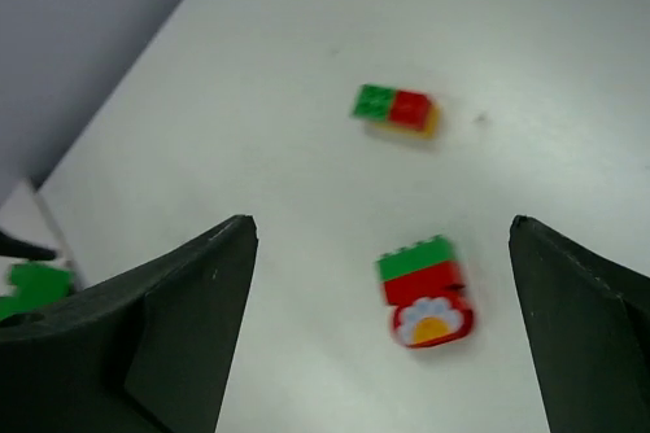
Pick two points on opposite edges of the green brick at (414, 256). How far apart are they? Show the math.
Real span ≈ 6.4 cm
Opposite edges: (378, 269), (450, 245)
Span in pixels = √((450 − 378)² + (269 − 245)²) = 76 px
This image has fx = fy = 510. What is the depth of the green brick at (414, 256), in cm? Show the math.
Distance from the camera = focal length × real span / span in pixels = 510 × 6.4 / 76 = 42.9 cm
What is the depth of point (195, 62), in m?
0.663
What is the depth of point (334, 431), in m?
0.436
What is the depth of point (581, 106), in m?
0.430
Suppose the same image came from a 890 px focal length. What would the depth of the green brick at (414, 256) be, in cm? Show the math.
Distance from the camera = focal length × real span / span in pixels = 890 × 6.4 / 76 = 74.9 cm
